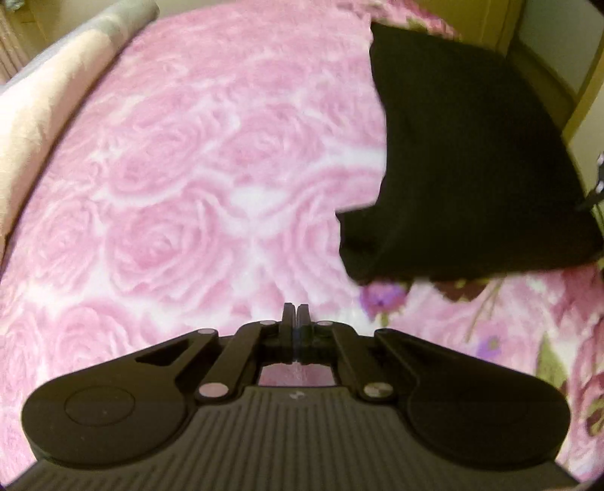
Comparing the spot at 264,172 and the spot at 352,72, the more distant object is the spot at 352,72.
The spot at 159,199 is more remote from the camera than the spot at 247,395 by 0.196 m.
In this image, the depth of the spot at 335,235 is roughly 0.207 m.
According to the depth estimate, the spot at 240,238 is 0.216 m from the camera.
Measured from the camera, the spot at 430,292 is 0.185 m away.
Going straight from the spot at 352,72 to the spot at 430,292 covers 0.303 m.
